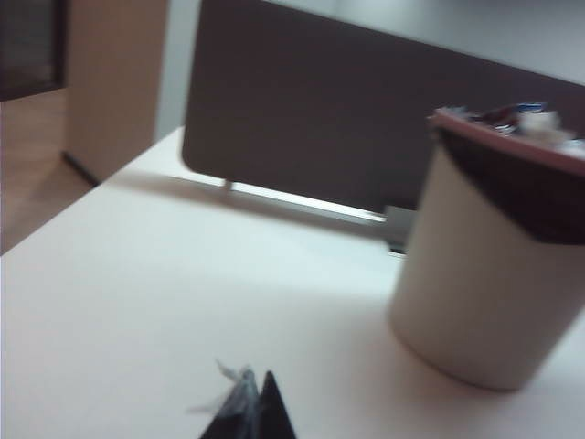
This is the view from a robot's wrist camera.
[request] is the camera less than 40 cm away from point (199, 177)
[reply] No.
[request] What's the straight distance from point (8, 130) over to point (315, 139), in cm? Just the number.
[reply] 294
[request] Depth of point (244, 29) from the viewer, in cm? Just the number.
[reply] 71
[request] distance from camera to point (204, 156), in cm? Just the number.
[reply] 80
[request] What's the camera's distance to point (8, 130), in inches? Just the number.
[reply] 113
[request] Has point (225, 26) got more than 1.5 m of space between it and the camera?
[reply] No.
